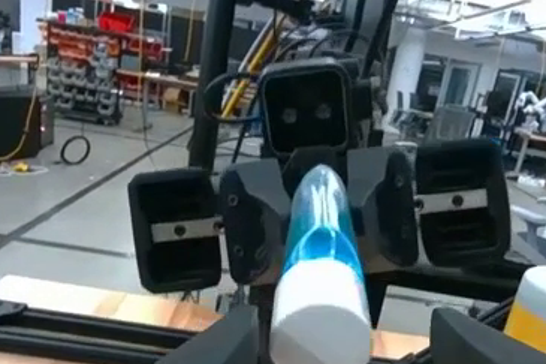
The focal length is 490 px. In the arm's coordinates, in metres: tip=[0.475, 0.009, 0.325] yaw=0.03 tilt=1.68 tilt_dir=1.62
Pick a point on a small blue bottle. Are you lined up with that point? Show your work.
Small blue bottle: at (319, 342)
Going straight down, the gripper lands at: (346, 325)
Error right in the picture ≈ -0.006 m
Error up in the picture ≈ -0.006 m
Picture right, in the arm's axes = (cos(yaw), sin(yaw)) = (cos(0.03), sin(0.03)) = (1.000, 0.030)
Picture up, in the arm's axes = (-sin(yaw), cos(yaw)) = (-0.030, 1.000)
Move = error right × picture right + error up × picture up = -0.006 × (1.000, 0.030) + (-0.006) × (-0.030, 1.000) = (-0.006, -0.006) m
New position = tip + move = (0.475, 0.009) + (-0.006, -0.006) = (0.469, 0.003) m
Distance to move = √((-0.006)² + (-0.006)²) = 0.008 m
Lined up (within 0.02 m)? 0.008 < 0.02, so yes
